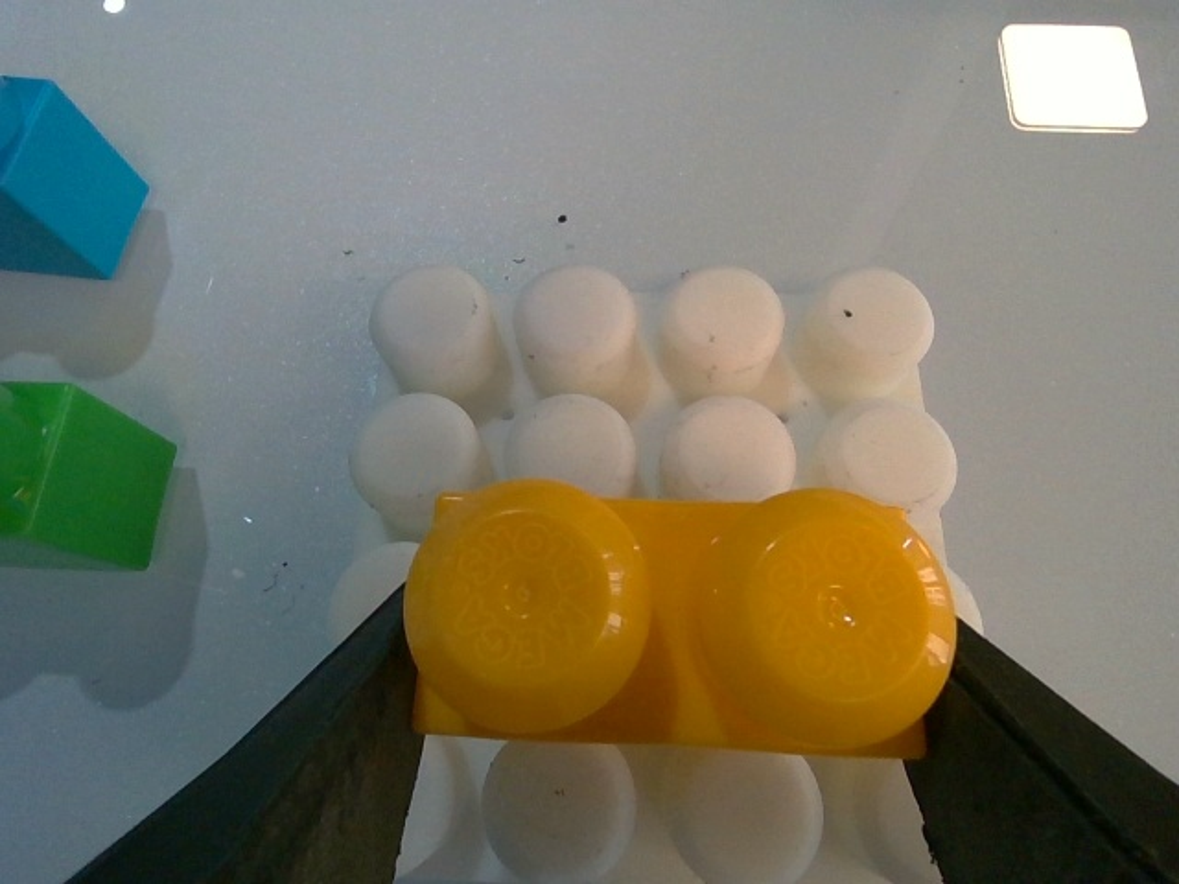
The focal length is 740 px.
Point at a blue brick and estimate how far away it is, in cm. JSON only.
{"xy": [65, 175], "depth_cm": 17.6}
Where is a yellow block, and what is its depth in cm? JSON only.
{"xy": [673, 617], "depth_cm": 8.4}
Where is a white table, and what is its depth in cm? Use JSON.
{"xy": [608, 129], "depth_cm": 20.9}
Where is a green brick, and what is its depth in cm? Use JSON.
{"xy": [74, 476], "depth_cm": 14.1}
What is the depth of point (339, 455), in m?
0.177
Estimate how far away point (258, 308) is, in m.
0.192
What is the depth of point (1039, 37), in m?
0.214
